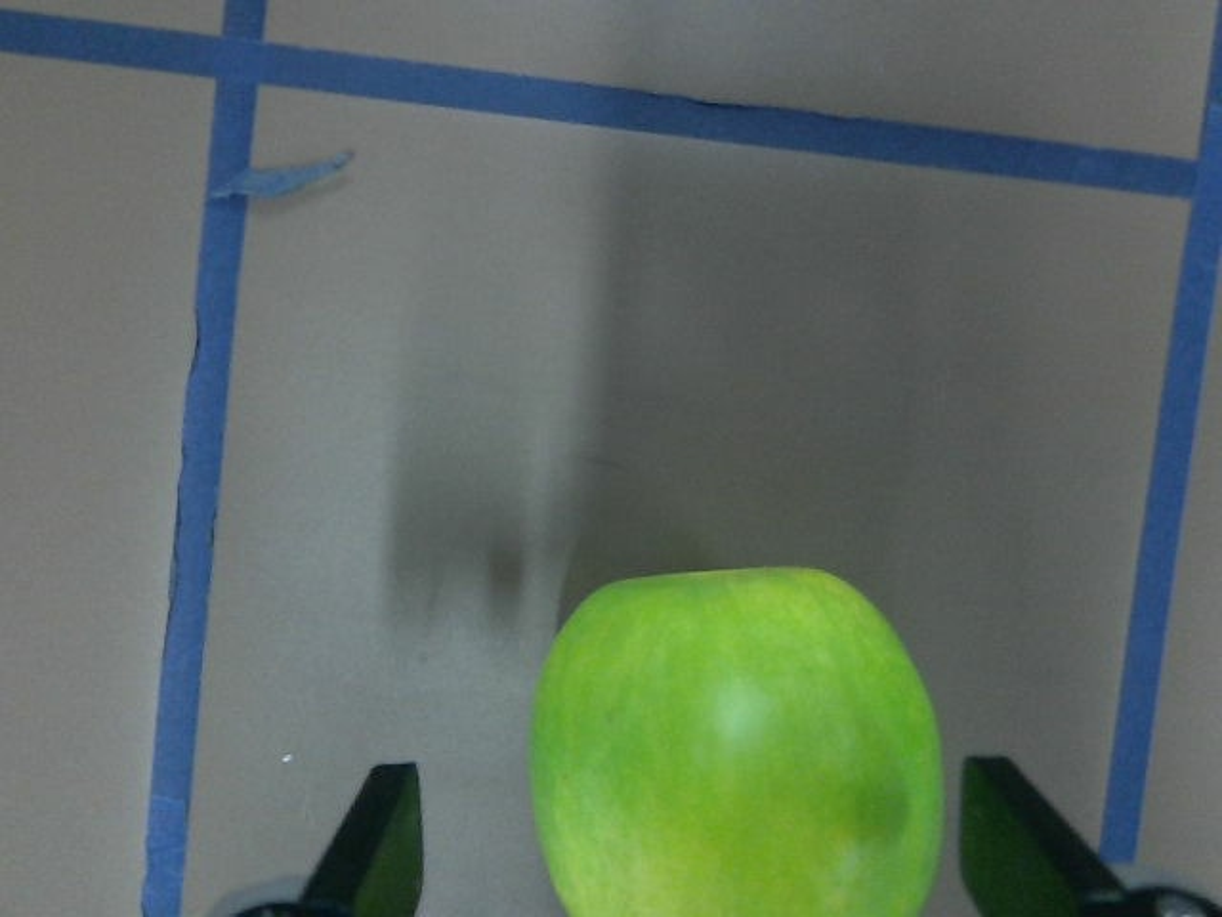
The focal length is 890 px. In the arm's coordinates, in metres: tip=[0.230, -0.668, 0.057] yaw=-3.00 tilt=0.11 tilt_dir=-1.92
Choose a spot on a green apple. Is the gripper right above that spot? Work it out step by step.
Green apple: at (736, 759)
Where the gripper would land: (684, 779)
Offset right in the image ≈ 0.007 m
Offset up in the image ≈ 0.009 m
Image right, in the arm's axes = (cos(yaw), sin(yaw)) = (cos(-3.00), sin(-3.00)) = (-0.990, -0.141)
Image up, in the arm's axes = (-sin(yaw), cos(yaw)) = (0.141, -0.990)
Move = offset right × image right + offset up × image up = 0.007 × (-0.990, -0.141) + 0.009 × (0.141, -0.990) = (-0.006, -0.010) m
New position = tip + move = (0.230, -0.668) + (-0.006, -0.010) = (0.224, -0.678) m
Length of the move = √((-0.006)² + (-0.010)²) = 0.012 m
Lined up (within 0.02 m)? 0.012 < 0.02, so yes
